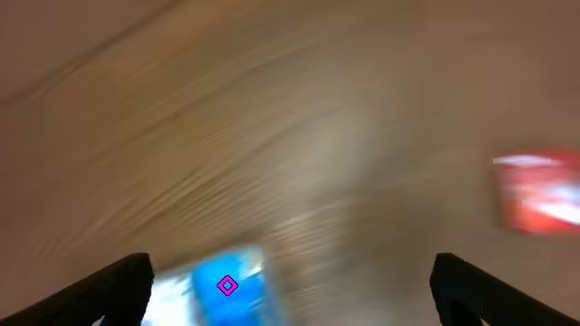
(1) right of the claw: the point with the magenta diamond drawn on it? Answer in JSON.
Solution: {"value": false}
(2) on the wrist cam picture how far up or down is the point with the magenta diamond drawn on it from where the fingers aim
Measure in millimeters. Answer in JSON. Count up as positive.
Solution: {"up_mm": -213}
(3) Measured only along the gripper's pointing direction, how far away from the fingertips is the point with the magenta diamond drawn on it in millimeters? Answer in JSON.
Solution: {"value_mm": 188}
